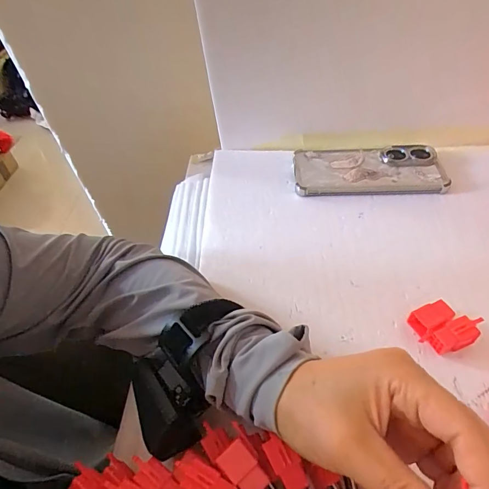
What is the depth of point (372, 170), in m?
0.431
